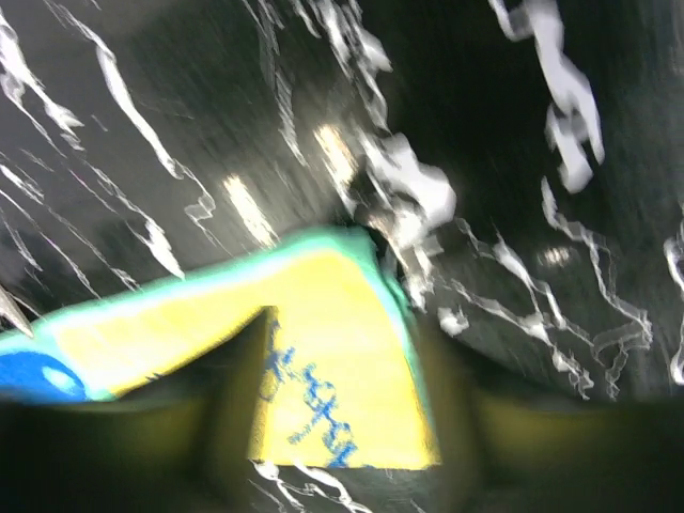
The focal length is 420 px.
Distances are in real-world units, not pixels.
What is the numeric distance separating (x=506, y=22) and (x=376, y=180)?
2.39 inches

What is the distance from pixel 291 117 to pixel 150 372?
0.647 ft

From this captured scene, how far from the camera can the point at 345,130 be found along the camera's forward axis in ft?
0.466

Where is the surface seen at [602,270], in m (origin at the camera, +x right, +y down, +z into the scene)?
(0.088, 0.003, 0.143)

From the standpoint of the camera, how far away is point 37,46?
0.521 ft

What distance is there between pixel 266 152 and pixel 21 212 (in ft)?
0.506

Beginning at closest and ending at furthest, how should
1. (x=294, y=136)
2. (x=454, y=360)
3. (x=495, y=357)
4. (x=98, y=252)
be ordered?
(x=454, y=360)
(x=294, y=136)
(x=495, y=357)
(x=98, y=252)

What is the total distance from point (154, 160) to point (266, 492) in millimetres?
263

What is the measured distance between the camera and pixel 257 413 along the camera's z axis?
0.110 metres

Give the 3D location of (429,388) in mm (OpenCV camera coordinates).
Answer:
(21, 33, 107)

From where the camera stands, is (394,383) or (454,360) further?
(394,383)

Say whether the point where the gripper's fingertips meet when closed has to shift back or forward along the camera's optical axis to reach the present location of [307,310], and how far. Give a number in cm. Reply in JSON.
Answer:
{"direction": "forward", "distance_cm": 3.9}

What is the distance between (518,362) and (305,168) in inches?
4.68

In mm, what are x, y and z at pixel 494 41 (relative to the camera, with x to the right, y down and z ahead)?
(41, -61, 115)

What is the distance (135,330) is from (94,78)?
5.63 inches

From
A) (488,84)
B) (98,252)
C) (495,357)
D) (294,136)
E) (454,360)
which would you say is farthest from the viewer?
(98,252)

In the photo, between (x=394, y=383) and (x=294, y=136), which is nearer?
(x=294, y=136)

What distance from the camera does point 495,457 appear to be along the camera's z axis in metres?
0.060

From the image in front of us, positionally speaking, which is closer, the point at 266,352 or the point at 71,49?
the point at 266,352

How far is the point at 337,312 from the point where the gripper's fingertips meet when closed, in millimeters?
34

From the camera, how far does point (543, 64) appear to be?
4.53 inches

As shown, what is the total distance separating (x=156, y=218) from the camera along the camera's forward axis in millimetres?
191

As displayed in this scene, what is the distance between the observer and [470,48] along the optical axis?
4.64 inches

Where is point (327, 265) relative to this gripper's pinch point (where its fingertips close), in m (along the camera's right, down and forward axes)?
(-0.006, -0.018, 0.022)

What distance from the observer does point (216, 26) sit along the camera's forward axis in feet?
0.444

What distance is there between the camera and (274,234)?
0.576 feet

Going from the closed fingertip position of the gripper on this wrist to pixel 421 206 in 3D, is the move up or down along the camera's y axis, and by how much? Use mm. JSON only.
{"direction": "up", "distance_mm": 39}
